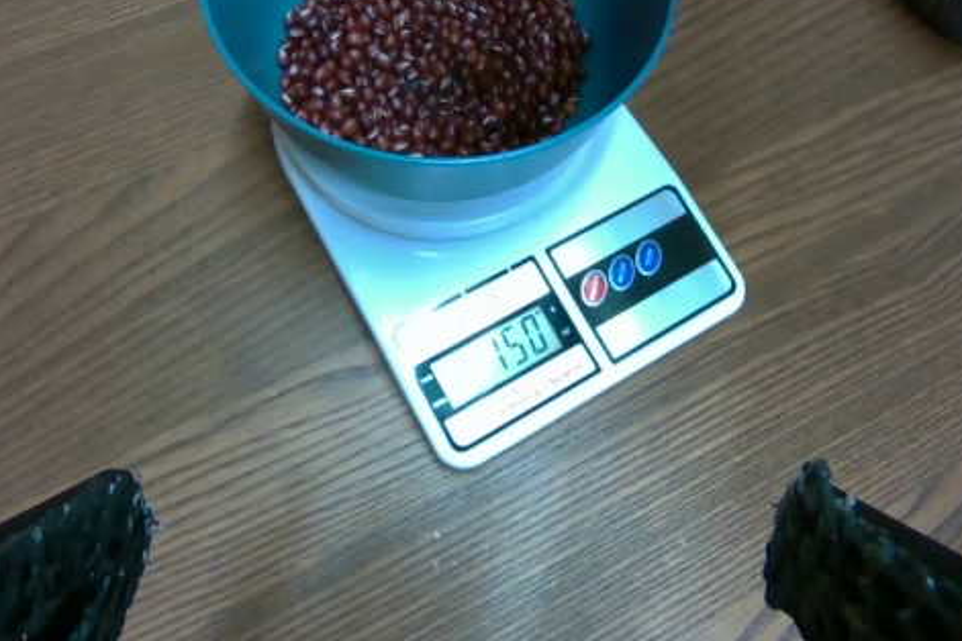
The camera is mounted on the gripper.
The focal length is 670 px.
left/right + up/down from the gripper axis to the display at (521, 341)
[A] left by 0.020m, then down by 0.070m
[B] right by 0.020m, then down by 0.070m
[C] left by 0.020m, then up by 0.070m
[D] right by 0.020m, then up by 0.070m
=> B
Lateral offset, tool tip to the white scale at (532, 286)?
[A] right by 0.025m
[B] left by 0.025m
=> A
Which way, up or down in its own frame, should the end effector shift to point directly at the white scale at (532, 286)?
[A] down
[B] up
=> A
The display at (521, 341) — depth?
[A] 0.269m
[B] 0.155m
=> A
